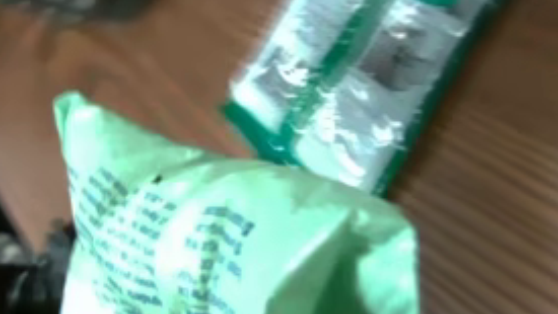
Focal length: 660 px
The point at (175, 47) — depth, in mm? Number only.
522

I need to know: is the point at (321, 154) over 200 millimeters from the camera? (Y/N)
Y

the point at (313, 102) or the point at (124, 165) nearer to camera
point at (124, 165)

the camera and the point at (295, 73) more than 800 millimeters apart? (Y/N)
N

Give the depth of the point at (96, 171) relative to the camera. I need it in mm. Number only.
131

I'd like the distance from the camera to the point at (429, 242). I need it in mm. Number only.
317

